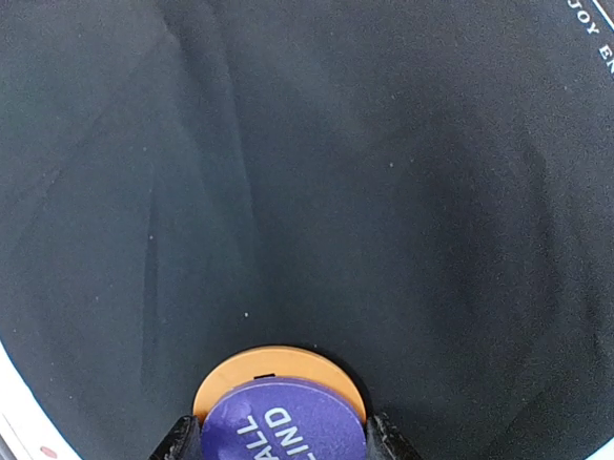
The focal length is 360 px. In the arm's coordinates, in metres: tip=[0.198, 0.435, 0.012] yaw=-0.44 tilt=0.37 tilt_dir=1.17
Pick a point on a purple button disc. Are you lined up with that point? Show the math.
Purple button disc: at (285, 443)
Going straight down, the gripper lands at: (284, 433)
Error right in the image ≈ 0.000 m
Error up in the image ≈ 0.007 m (as if seen from straight overhead; perspective puts the point's pixel below the landing spot)
Image right, in the arm's axes = (cos(yaw), sin(yaw)) = (cos(-0.44), sin(-0.44)) = (0.905, -0.426)
Image up, in the arm's axes = (-sin(yaw), cos(yaw)) = (0.426, 0.905)
Move = error right × image right + error up × image up = 0.000 × (0.905, -0.426) + 0.007 × (0.426, 0.905) = (0.003, 0.006) m
New position = tip + move = (0.198, 0.435) + (0.003, 0.006) = (0.201, 0.441) m
Length of the move = √(0.003² + 0.006²) = 0.007 m
Lined up (within 0.02 m)? 0.007 < 0.02, so yes
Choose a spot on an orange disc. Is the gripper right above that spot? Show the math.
Orange disc: at (264, 361)
Going straight down, the gripper lands at: (284, 433)
Error right in the image ≈ -0.004 m
Error up in the image ≈ 0.026 m
Image right, in the arm's axes = (cos(yaw), sin(yaw)) = (cos(-0.44), sin(-0.44)) = (0.905, -0.426)
Image up, in the arm's axes = (-sin(yaw), cos(yaw)) = (0.426, 0.905)
Move = error right × image right + error up × image up = -0.004 × (0.905, -0.426) + 0.026 × (0.426, 0.905) = (0.007, 0.025) m
New position = tip + move = (0.198, 0.435) + (0.007, 0.025) = (0.205, 0.460) m
Length of the move = √(0.007² + 0.025²) = 0.026 m
Lined up (within 0.02 m)? 0.026 ≥ 0.02, so no
